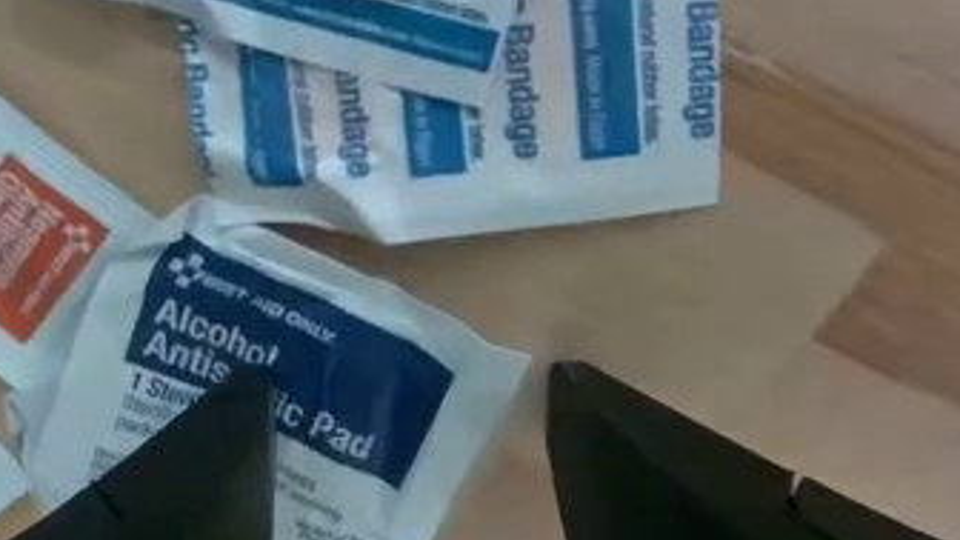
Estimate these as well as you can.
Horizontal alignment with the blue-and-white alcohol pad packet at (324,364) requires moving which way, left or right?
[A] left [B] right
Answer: [A] left
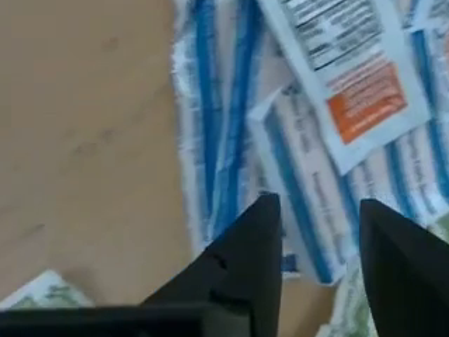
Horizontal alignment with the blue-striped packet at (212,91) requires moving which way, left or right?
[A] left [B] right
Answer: [A] left
